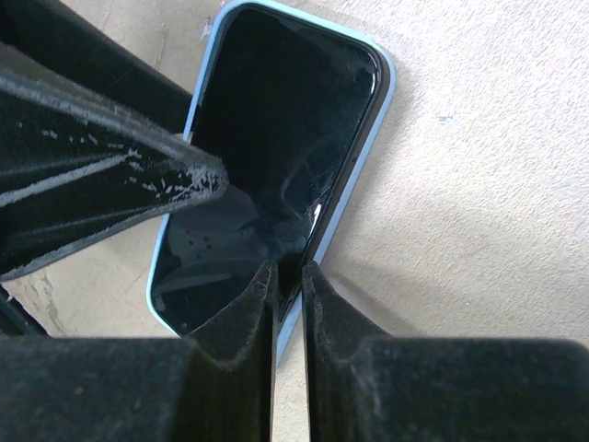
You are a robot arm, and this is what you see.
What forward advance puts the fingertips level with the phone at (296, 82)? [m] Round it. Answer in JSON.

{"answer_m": 0.04}

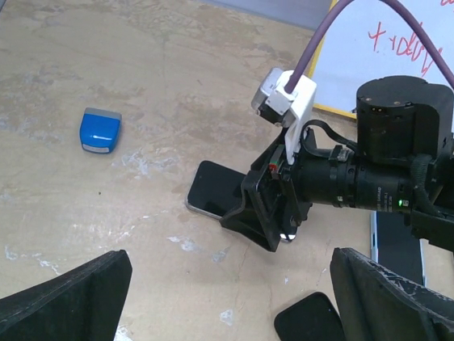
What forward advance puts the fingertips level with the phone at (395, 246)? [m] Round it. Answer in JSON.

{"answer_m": 0.19}

